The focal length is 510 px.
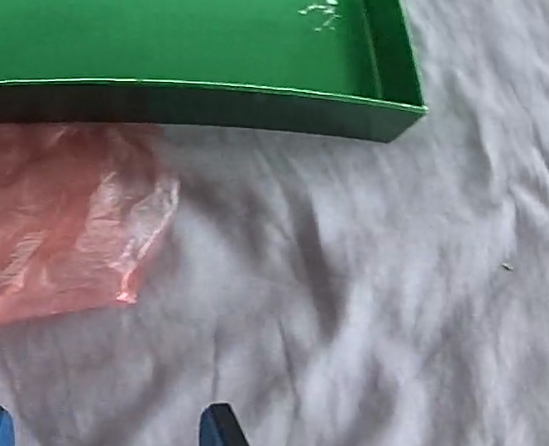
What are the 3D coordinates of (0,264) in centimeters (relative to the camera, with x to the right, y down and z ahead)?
(-9.5, 1.3, 15.8)

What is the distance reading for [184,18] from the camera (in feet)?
0.70

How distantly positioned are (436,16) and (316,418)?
0.666 feet

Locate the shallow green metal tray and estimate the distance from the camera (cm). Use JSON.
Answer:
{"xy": [136, 95], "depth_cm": 17.5}

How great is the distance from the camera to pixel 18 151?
0.591 feet

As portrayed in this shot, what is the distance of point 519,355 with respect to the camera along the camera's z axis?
0.667 ft

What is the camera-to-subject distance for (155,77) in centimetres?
20.2

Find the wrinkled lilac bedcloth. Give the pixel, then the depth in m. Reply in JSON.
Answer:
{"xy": [409, 269], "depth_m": 0.201}

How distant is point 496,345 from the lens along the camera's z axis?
20.3 cm

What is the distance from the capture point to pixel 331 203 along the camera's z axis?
200 millimetres

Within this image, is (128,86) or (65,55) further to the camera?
(65,55)

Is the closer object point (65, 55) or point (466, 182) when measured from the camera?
point (65, 55)

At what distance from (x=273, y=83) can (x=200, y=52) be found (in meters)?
0.03

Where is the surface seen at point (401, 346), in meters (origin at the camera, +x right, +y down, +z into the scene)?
(0.053, 0.046, 0.195)

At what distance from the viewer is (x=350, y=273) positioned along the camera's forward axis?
0.630ft

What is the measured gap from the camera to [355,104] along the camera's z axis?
0.620ft

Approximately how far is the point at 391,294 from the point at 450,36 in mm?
139

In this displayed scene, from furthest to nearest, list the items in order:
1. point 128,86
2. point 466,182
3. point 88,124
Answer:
point 466,182 > point 88,124 > point 128,86
